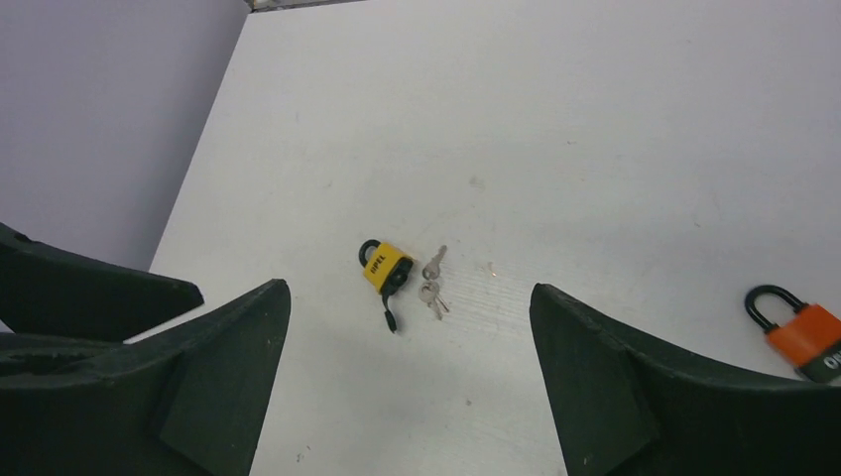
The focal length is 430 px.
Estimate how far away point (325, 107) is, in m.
0.594
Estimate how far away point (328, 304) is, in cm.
49.8
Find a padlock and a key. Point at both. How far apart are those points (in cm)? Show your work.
Padlock: pixel (804, 339), depth ≈ 30.0 cm
Key: pixel (430, 288), depth ≈ 45.1 cm
Difference across the image ≈ 26.0 cm
Depth difference = 45.1 − 30.0 = 15.1 cm
Total distance = √(difference across the image² + depth difference²) = √(26.0² + 15.1²) = 30.1 cm
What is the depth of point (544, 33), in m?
0.484
